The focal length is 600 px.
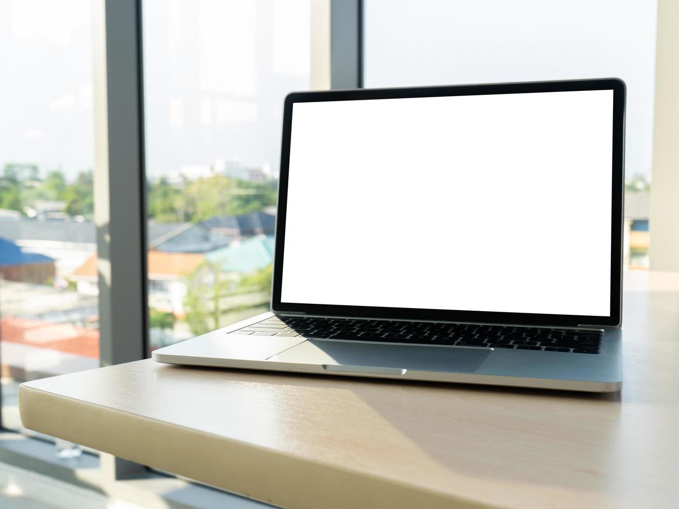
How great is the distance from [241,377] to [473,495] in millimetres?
249

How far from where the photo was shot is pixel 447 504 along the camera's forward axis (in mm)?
267

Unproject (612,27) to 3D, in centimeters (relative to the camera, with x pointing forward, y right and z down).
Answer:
(146, 67, -56)

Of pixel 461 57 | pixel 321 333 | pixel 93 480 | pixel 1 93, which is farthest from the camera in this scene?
pixel 1 93

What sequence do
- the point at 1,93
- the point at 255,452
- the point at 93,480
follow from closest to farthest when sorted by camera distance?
the point at 255,452 → the point at 93,480 → the point at 1,93

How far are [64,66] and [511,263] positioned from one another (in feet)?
6.75

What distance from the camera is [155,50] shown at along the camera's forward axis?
1.95m

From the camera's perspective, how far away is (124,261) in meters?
1.84

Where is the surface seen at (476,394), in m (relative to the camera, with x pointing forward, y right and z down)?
(0.42, 0.10, 0.10)

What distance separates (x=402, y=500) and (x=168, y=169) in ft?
6.03

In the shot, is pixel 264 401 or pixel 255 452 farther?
pixel 264 401

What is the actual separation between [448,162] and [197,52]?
5.18 ft

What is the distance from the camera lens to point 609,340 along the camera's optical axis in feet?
1.75

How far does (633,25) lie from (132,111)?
1.41 metres

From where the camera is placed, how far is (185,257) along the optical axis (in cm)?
202

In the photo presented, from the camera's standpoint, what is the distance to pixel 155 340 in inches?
77.9

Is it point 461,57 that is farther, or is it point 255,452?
point 461,57

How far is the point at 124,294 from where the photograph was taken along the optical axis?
72.3 inches

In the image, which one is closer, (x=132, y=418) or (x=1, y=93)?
(x=132, y=418)

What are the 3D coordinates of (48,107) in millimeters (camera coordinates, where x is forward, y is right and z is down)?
(2216, -1069, -539)

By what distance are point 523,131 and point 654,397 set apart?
320mm

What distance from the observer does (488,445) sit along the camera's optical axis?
1.09 feet

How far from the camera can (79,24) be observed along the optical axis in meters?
2.11
